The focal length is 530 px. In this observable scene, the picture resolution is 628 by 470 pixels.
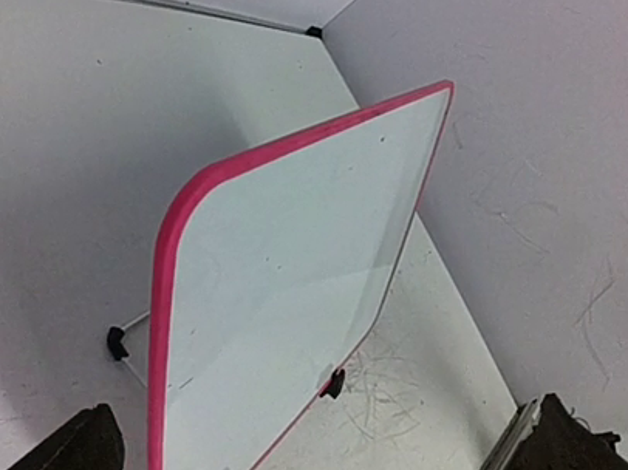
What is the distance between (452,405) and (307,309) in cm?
41.4

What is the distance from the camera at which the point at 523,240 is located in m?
0.760

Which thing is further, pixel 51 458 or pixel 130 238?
pixel 130 238

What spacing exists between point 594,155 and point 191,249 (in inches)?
26.96

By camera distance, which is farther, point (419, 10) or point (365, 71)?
point (365, 71)

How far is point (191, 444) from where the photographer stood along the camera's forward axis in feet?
0.814

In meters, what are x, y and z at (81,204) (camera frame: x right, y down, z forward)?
(-0.194, -0.022, 0.410)

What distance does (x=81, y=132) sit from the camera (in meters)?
0.439

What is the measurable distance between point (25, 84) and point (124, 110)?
4.17 inches

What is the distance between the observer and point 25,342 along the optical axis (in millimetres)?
328

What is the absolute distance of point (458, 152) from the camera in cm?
80.0

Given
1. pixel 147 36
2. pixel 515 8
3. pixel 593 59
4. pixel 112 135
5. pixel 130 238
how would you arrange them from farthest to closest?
1. pixel 515 8
2. pixel 593 59
3. pixel 147 36
4. pixel 112 135
5. pixel 130 238

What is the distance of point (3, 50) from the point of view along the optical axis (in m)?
0.407

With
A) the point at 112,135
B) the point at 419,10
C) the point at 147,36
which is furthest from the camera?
the point at 419,10

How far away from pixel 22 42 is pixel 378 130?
363 mm

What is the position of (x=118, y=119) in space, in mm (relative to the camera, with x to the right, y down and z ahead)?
(-190, -108, 477)

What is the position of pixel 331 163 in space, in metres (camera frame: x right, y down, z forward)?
(0.009, -0.035, 0.255)

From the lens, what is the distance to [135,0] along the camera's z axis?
1.925 feet

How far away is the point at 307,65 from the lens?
791 mm

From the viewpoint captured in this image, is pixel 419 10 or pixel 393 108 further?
pixel 419 10

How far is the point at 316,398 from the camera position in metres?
0.482

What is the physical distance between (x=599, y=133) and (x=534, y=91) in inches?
4.60

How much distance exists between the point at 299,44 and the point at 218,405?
0.677 metres
